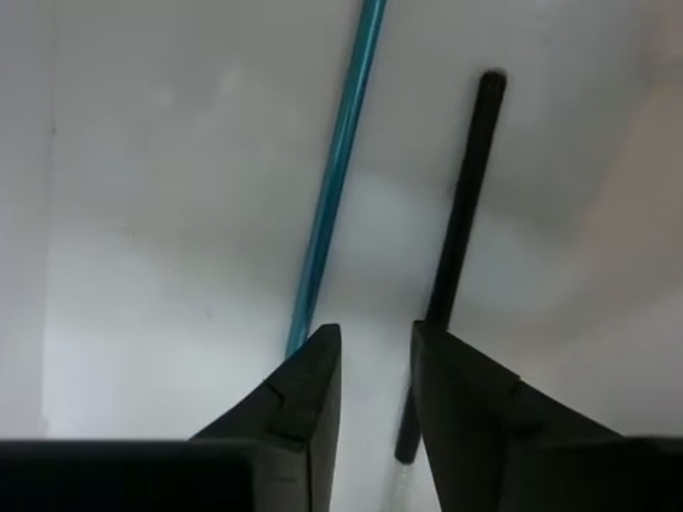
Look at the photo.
> Is the gripper pointing at the black stick tightly enough, meaning within 1 inch? Write 1 for yes and 0 for no.
0
> How far does the arm still need to advance before the fingertips are even with the black stick?
about 0.3 inches
